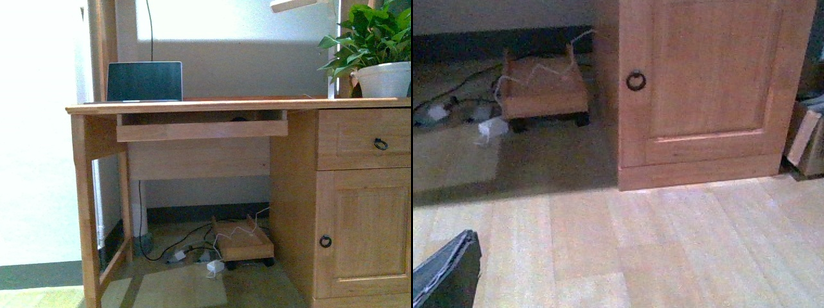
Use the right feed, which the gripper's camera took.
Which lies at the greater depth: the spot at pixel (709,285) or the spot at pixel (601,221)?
spot at pixel (601,221)
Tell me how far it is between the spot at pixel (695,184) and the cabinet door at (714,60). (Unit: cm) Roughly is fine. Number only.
32
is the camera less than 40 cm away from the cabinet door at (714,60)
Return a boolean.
false
